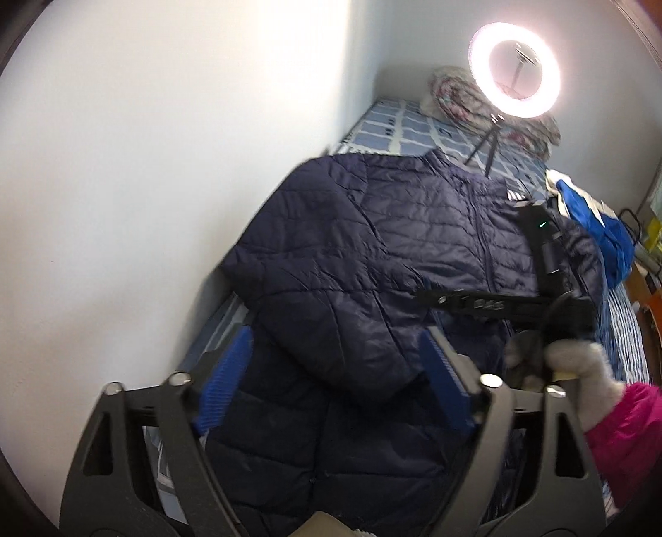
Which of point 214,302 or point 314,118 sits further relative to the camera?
point 314,118

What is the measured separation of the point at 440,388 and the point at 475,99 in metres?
1.258

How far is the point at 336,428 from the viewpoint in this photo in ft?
0.630

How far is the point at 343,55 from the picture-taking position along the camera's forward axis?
1.560 ft

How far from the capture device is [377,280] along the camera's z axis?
303 mm

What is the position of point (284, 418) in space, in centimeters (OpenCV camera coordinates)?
(-4.4, 14.1, 19.5)

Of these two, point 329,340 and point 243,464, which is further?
point 329,340

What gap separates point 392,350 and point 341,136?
0.668 metres

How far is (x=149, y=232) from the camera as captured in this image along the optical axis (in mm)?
179

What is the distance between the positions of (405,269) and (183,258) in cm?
26.2

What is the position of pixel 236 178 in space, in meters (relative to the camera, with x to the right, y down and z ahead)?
(-0.120, -0.104, 0.288)

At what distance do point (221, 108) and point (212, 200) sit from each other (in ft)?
0.342

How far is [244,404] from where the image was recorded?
19.7 cm

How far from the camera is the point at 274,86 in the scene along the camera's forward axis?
0.286 meters

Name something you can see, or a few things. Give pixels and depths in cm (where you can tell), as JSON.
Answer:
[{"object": "small tripod", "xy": [514, 70]}, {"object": "navy quilted puffer jacket", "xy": [435, 231], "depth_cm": 39.0}, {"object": "bright blue garment", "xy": [600, 231]}]

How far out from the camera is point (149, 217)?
0.573ft

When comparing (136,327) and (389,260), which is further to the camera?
(389,260)

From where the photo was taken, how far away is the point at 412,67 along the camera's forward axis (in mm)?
1113
